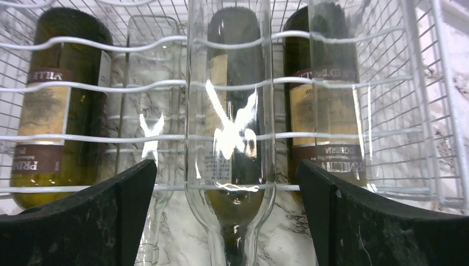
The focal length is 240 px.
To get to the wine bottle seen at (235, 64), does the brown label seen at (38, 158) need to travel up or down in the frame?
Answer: up
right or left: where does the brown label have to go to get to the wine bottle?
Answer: right
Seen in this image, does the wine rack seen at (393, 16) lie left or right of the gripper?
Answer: right
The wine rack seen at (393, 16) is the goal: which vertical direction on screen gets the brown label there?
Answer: up
